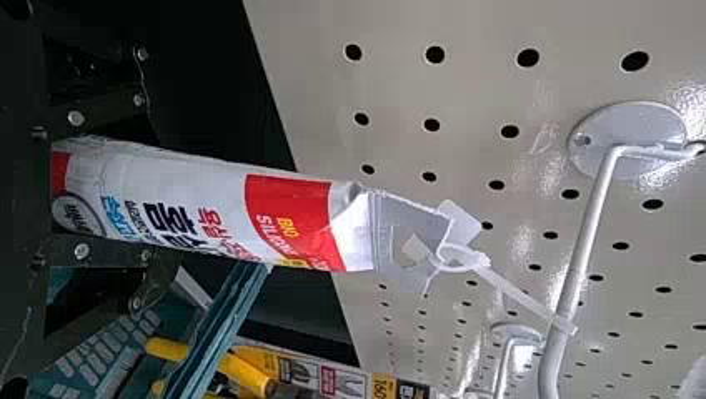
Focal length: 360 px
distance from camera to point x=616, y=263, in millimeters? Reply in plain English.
Point x=616, y=263 sits 172 mm from the camera.
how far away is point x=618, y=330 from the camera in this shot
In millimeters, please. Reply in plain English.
In this image, the depth of point x=618, y=330 is roughly 214 mm.
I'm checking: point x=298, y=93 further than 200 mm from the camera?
No
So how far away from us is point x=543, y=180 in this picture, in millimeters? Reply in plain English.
The camera is separated from point x=543, y=180 by 147 mm.
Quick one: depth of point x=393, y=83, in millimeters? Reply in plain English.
The depth at point x=393, y=83 is 135 mm.
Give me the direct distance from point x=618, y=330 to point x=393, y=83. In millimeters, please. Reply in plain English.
Point x=618, y=330 and point x=393, y=83 sit about 204 mm from each other.
